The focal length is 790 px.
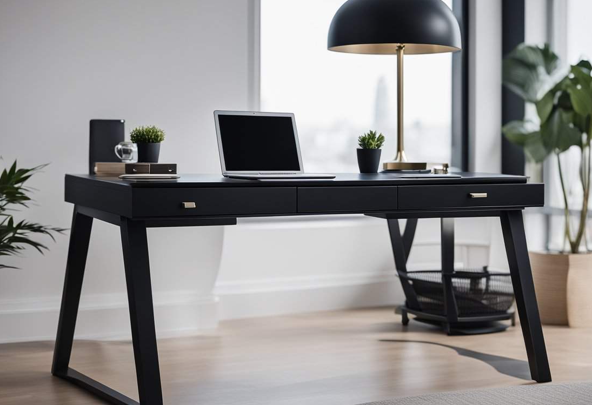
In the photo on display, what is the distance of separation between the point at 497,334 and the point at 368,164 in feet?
3.94

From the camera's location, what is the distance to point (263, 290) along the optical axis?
4296 millimetres

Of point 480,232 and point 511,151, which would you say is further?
point 511,151

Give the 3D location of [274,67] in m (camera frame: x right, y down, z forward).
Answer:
(-0.12, -0.76, 4.45)

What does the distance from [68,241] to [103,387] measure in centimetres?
103

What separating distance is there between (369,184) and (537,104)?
1945 millimetres

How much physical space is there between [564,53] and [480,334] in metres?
1.99

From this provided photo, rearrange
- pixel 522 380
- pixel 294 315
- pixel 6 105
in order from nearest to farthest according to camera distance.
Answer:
pixel 522 380
pixel 6 105
pixel 294 315

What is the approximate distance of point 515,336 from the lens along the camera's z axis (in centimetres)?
383

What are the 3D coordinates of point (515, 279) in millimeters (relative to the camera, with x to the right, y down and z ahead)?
(852, 298, 3073)

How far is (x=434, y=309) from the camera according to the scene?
400cm

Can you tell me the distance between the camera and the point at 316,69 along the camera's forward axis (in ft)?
15.1

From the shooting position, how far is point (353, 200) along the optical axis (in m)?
2.75

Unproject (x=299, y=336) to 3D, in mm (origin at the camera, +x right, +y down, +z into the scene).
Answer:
(18, 645, 3805)

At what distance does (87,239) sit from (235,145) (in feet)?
2.41

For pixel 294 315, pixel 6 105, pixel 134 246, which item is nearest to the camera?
pixel 134 246

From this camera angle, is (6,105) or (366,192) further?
(6,105)

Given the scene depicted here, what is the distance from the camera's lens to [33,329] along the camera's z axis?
3627mm

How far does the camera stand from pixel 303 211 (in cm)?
267

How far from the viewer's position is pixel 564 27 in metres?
4.84

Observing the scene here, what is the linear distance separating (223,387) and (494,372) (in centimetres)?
108

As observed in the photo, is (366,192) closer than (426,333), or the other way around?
(366,192)

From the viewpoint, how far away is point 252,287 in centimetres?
428
